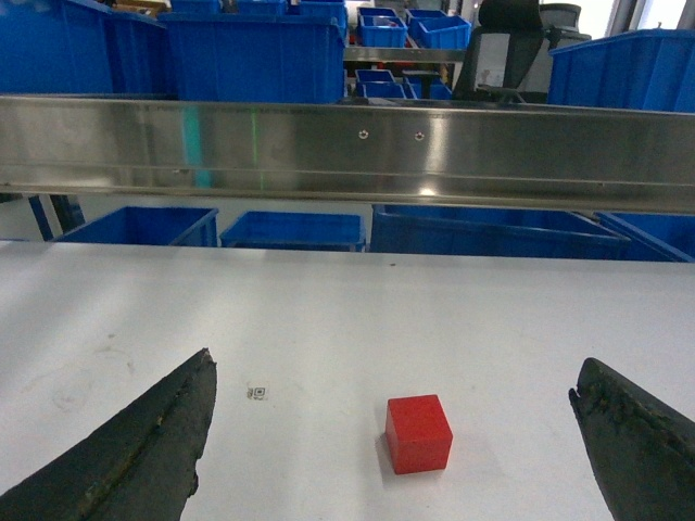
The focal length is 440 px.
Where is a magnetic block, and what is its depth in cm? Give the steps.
Pixel: (418, 433)
Opposite edges: (415, 397), (423, 471)
Apparent span = sqrt((423 - 415)^2 + (471 - 397)^2) = 74 px
Real span: about 4.9 cm
Distance from the camera = focal length * real span / apparent span = 440 * 4.9 / 74 = 29.1 cm
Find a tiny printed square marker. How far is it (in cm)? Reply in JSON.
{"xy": [257, 392], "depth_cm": 34.7}
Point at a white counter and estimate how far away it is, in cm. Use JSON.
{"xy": [327, 315], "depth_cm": 43.8}
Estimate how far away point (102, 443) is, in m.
0.07
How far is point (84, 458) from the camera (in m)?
0.07
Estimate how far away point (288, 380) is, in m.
0.36
